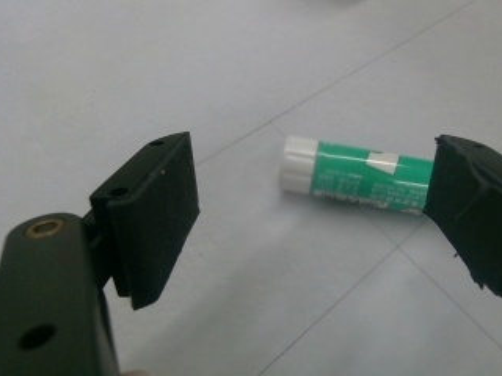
To fit around the white cap, the fingers should spread 13 mm.
The range from the camera to the green-and-white glue stick is 148 mm.
The object referred to as the white cap is roughly 23 mm long.
distance from the green-and-white glue stick at 344,173 to the white cap at 300,149 is roughly 22 mm
